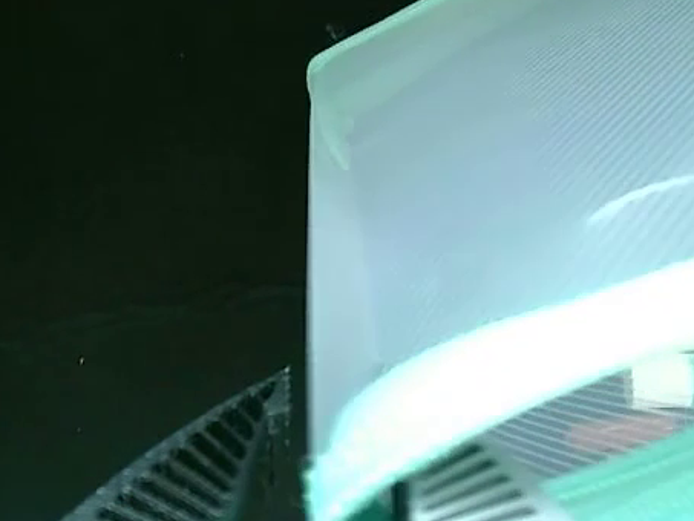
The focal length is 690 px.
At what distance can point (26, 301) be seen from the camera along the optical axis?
0.258m

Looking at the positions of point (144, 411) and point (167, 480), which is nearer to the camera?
point (167, 480)

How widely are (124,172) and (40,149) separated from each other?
0.103 ft

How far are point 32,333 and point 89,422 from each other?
0.039 metres

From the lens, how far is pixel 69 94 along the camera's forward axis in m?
0.250

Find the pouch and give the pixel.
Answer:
(553, 203)

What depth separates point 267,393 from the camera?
0.130 m

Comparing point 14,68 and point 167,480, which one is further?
point 14,68

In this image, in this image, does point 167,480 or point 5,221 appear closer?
point 167,480

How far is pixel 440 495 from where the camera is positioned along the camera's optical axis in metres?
0.095

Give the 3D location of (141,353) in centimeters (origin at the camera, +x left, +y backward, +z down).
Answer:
(7.6, -25.7, 3.4)

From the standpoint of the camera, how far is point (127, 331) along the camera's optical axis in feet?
0.842

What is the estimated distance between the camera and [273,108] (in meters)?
0.248

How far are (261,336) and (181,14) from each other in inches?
4.60

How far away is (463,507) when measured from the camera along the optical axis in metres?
0.093

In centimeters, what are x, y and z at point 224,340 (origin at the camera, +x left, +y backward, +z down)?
(4.5, -25.5, 3.0)

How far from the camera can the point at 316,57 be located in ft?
0.810
